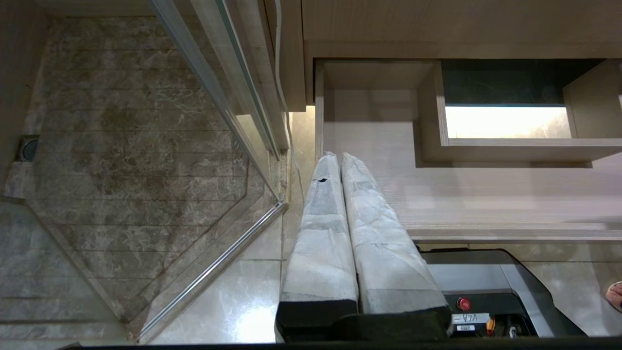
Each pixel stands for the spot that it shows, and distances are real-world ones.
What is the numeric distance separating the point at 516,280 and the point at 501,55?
470 mm

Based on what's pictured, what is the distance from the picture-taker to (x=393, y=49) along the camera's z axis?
1.979 ft

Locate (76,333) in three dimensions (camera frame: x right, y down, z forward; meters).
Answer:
(-0.612, 0.409, 0.833)

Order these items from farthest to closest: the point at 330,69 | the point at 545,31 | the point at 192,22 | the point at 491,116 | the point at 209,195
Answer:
the point at 209,195, the point at 491,116, the point at 330,69, the point at 545,31, the point at 192,22

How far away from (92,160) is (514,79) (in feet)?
4.016

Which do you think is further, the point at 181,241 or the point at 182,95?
the point at 182,95

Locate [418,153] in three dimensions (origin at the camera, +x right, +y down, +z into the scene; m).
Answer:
(0.262, -0.061, 0.752)

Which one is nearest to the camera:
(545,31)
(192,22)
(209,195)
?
(192,22)

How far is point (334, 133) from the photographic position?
762mm

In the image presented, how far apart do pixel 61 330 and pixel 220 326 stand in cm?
41.6

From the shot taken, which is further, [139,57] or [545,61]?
[139,57]

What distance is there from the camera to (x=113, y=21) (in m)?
1.067

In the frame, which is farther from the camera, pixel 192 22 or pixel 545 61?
pixel 545 61

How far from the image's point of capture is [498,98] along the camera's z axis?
32.38 inches

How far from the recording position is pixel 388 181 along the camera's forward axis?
742 mm

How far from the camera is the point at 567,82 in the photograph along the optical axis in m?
0.820

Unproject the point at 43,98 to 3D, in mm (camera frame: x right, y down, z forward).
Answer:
(-837, -254, 1001)

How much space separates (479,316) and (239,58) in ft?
2.236

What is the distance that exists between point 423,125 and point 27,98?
3.895 feet

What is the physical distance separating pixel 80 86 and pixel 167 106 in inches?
11.50

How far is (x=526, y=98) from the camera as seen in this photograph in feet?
2.717

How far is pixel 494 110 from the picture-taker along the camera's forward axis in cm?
81.4

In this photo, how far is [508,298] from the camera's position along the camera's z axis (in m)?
0.663
